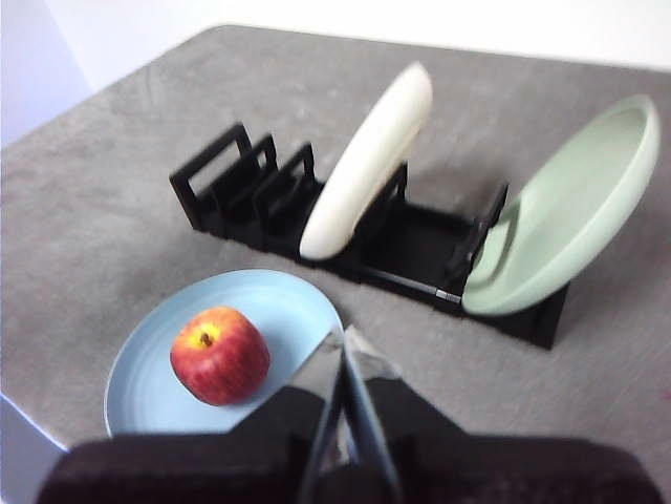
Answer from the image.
Input: Find the depth of pixel (94, 375). Give it in cm. Tell me briefly.
Output: Approximately 42.5 cm.
Input: Check which of pixel (633, 402) and pixel (311, 303) is farther from the camera. Tell me briefly.
Output: Pixel (311, 303) is the more distant one.
Input: Is it pixel (628, 344) or pixel (269, 117) that's closer to the camera? Tell me briefly.
Output: Pixel (628, 344), it seems.
Input: the camera and pixel (285, 293) more than 100 cm apart? True or false?
Output: False.
Input: What is the direct line distance between pixel (94, 375) and pixel (311, 303), in cm? Tell me briefly.
Output: Around 20.4 cm.
Input: How far from pixel (633, 402) is pixel (269, 117), in cm? Tell me briefly.
Output: Roughly 57.2 cm in a straight line.
